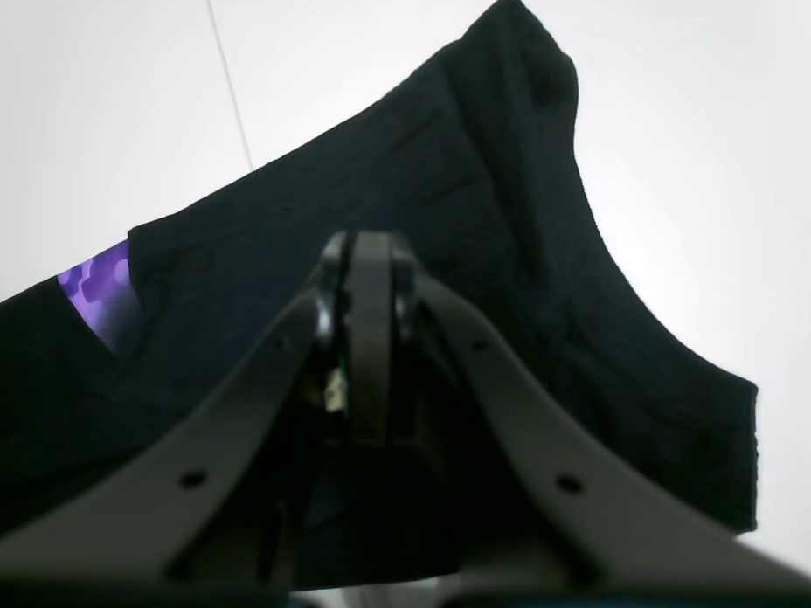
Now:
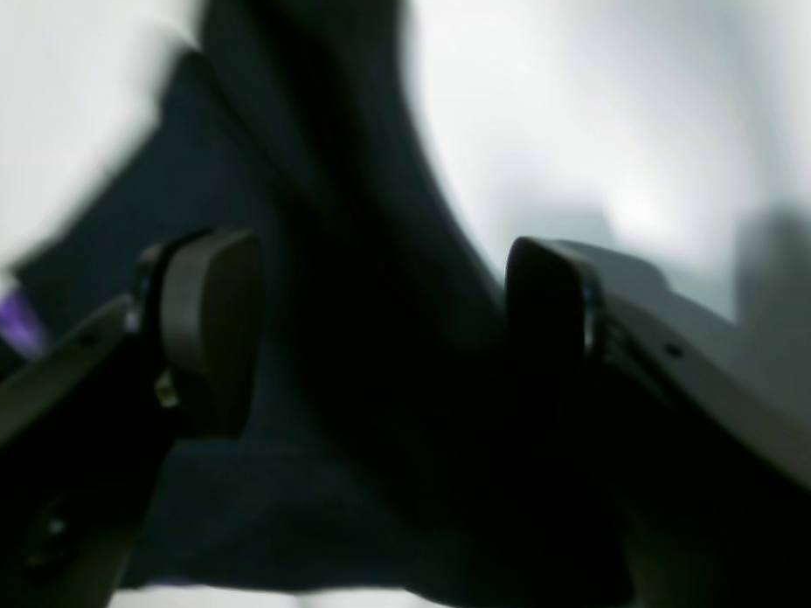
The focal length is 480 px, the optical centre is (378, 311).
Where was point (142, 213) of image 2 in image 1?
[300, 207]
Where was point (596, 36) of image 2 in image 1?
[708, 149]
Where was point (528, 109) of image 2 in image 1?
[662, 181]
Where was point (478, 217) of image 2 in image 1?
[620, 242]
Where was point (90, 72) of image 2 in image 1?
[286, 97]
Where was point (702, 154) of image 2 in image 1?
[771, 221]
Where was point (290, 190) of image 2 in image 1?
[495, 193]
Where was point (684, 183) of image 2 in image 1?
[761, 237]
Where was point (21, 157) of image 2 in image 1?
[171, 146]
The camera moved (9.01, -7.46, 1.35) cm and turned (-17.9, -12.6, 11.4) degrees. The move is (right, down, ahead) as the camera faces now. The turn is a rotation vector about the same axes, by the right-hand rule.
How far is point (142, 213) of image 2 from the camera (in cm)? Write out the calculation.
Same point in image 1: (300, 207)
Lens distortion: small
Without the rotation = (300, 207) rotated by (17.9, 12.6, -11.4) degrees = (366, 46)
Shift in x = 366 - 142 = 224 px
Pixels from centre = 366 - 378 = -12 px
Depth = (focal length * move right - pixels from centre * move ahead) / shift = (480 * 9.01 - (-12) * 1.35) / 224 = (4324.8 - (-16.2)) / 224 = 4341 / 224 = 19.4 cm
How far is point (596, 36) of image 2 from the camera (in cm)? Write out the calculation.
Same point in image 1: (708, 149)
Lens distortion: small
Without the rotation = (708, 149) rotated by (17.9, 12.6, -11.4) degrees = (929, -229)
Shift in x = 929 - 596 = 333 px
Pixels from centre = 929 - 378 = 551 px
Depth = (focal length * move right - pixels from centre * move ahead) / shift = (480 * 9.01 - 551 * 1.35) / 333 = (4324.8 - 743.85) / 333 = 3580.95 / 333 = 10.8 cm
